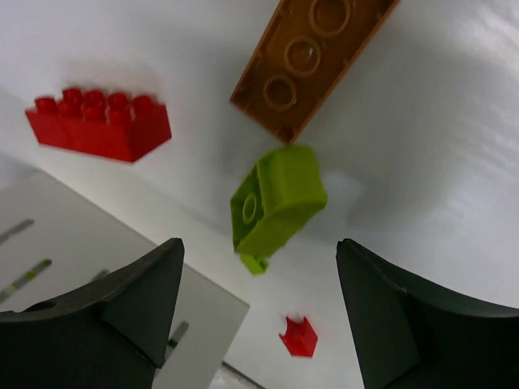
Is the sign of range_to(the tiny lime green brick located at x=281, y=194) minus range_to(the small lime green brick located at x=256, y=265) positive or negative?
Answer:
Negative
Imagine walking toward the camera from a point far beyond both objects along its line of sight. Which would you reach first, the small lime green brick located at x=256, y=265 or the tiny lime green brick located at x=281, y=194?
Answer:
The small lime green brick
